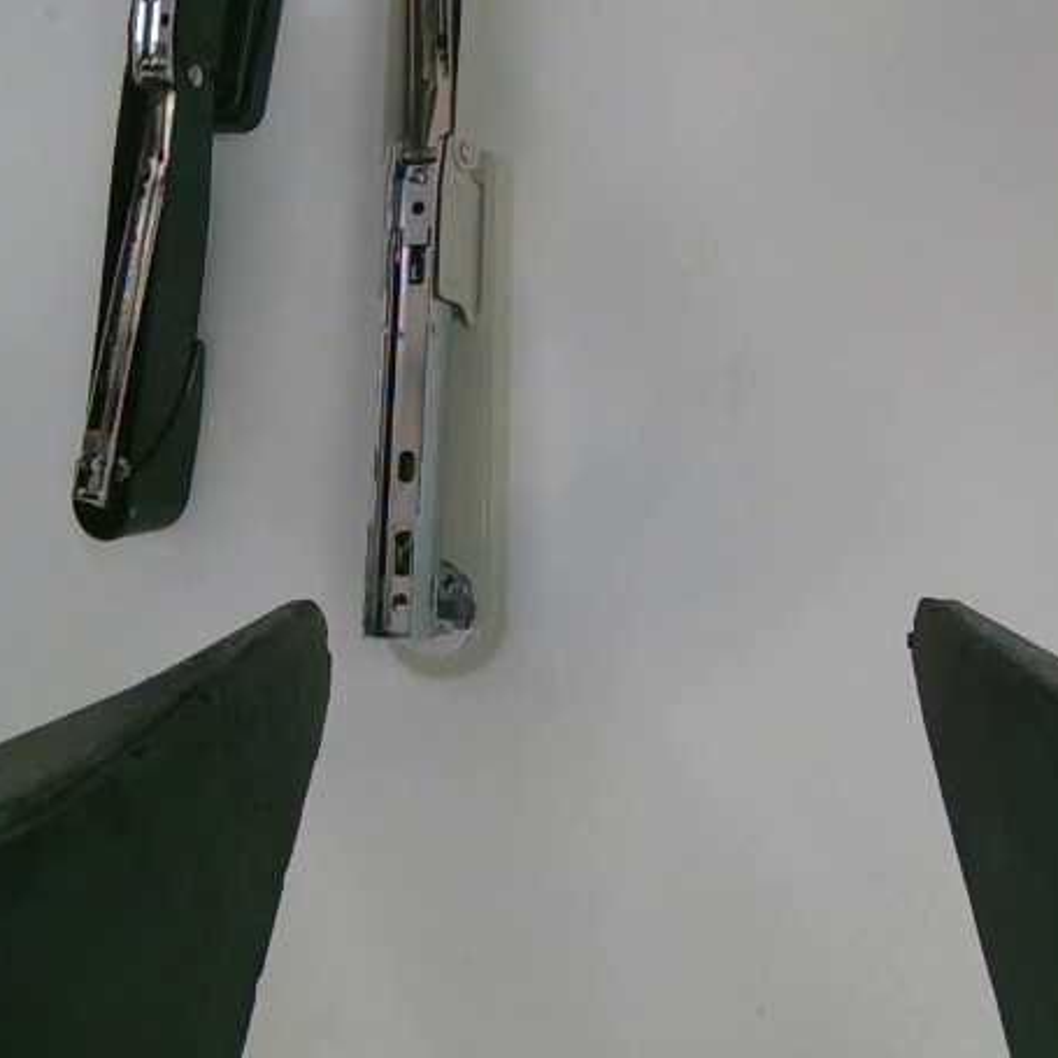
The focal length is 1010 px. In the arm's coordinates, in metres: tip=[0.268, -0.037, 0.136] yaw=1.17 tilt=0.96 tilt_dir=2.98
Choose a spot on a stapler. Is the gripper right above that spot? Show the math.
Stapler: at (196, 52)
Spot straight below the gripper: (779, 589)
Offset right in the image ~ -0.166 m
Offset up in the image ~ 0.160 m
Image right, in the arm's axes = (cos(yaw), sin(yaw)) = (cos(1.17), sin(1.17)) = (0.390, 0.921)
Image up, in the arm's axes = (-sin(yaw), cos(yaw)) = (-0.921, 0.390)
Move = offset right * image right + offset up * image up = -0.166 * (0.390, 0.921) + 0.160 * (-0.921, 0.390) = (-0.212, -0.090) m
Target = tip + move = (0.268, -0.037) + (-0.212, -0.090) = (0.056, -0.127) m
Distance to move = sqrt((-0.212)**2 + (-0.090)**2) = 0.230 m
Lined up (within 0.02 m)? 0.230 >= 0.02, so no
